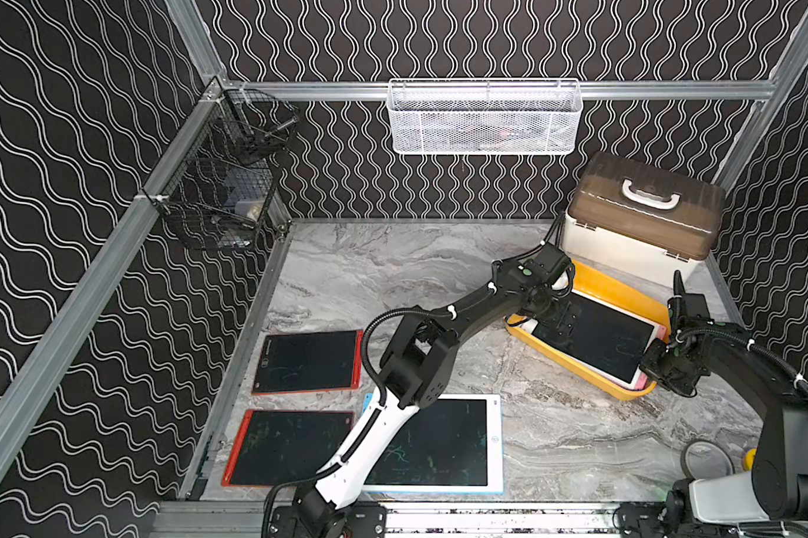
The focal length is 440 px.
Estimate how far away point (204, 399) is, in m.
0.916
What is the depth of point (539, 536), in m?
0.761
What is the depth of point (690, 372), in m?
0.743
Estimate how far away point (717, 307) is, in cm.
106.3
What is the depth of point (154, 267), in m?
0.759
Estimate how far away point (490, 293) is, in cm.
70.1
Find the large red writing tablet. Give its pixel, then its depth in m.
(270, 447), 0.852 m
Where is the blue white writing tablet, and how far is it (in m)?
(455, 444), 0.855 m
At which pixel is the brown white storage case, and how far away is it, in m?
(644, 221), 0.992 m
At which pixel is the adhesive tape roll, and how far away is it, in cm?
(701, 458), 83.5 cm
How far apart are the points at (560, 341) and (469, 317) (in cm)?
38.2
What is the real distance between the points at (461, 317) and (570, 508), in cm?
43.9
